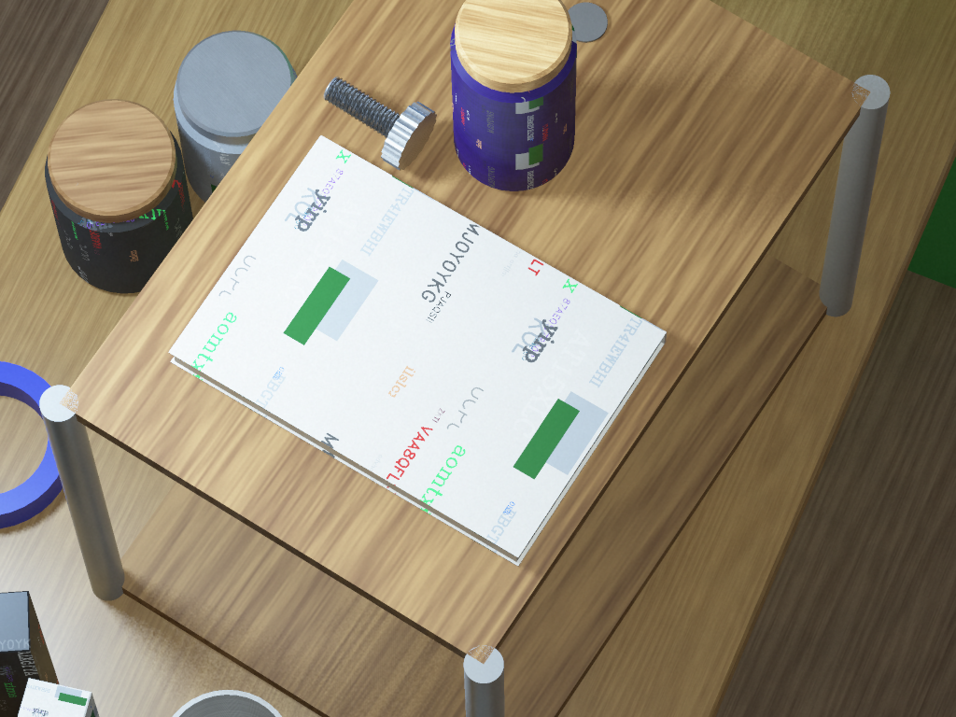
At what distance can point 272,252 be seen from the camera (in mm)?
2407

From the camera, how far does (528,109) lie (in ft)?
7.652

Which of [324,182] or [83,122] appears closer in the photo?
[324,182]

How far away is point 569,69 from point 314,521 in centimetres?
28.2

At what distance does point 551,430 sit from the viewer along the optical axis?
2.366 meters

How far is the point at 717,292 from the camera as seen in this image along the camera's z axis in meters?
2.412

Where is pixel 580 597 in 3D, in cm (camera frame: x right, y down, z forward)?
(6.3, 14.6, 265.8)

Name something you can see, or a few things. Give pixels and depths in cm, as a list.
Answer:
- jar (117, 192): 264.1 cm

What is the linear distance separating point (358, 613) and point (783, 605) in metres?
0.714

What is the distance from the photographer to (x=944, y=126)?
278.6 centimetres

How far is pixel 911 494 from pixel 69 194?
0.926 meters

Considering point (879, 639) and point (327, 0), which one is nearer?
point (327, 0)

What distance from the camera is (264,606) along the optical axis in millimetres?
2658

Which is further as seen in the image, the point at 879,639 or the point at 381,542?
the point at 879,639

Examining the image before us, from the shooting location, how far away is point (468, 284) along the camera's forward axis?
2.399 meters

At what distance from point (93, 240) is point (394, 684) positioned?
330 mm

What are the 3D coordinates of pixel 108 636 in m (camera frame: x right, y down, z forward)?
(-0.227, 0.170, 2.664)

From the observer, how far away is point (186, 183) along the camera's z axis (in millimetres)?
2693
